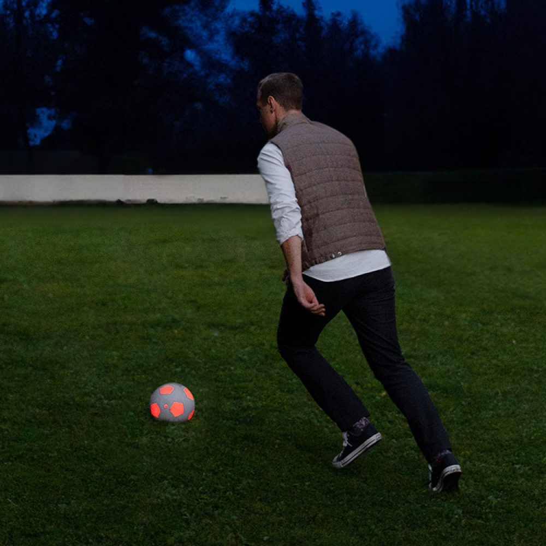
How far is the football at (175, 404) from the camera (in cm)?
513.3
